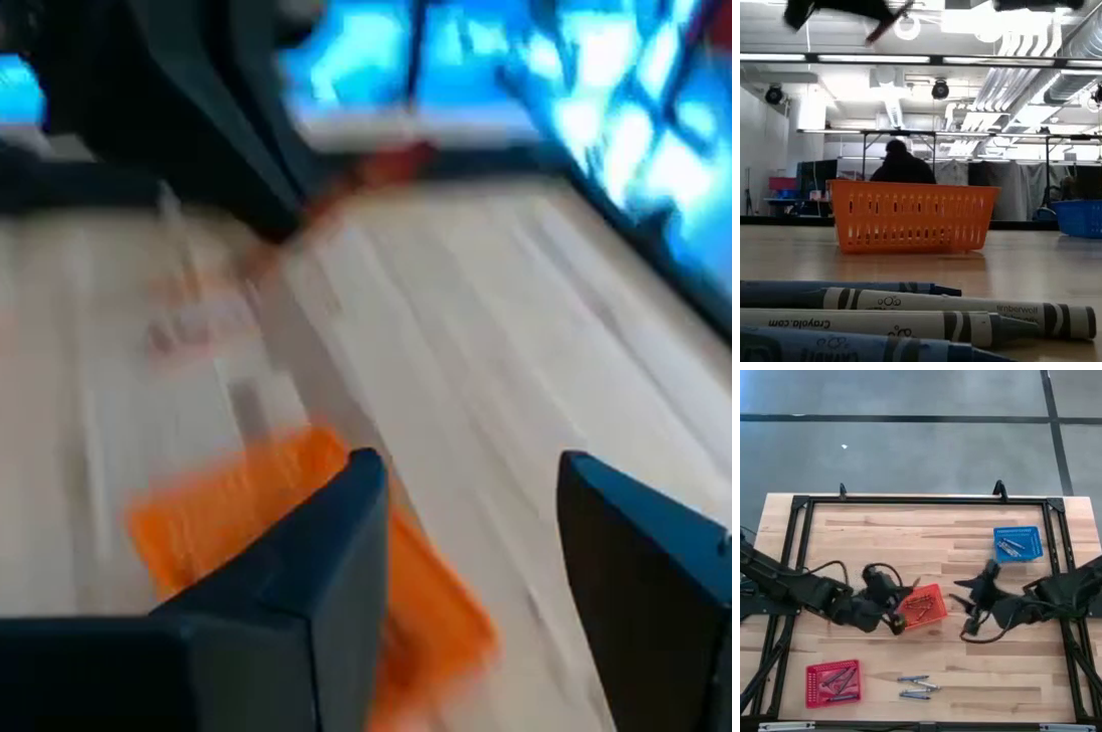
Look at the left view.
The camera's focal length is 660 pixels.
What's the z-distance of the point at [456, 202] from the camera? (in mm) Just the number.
658
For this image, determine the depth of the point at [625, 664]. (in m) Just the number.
0.077
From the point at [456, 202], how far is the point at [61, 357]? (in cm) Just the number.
39.0
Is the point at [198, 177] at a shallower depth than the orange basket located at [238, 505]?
yes
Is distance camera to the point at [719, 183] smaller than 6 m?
yes
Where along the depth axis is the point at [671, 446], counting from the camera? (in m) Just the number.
0.455
